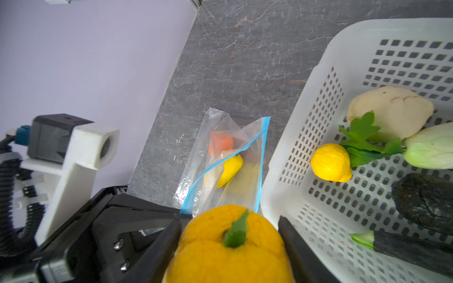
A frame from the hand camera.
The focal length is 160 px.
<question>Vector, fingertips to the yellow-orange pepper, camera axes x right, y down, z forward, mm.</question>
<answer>(-2, -5, -30)</answer>
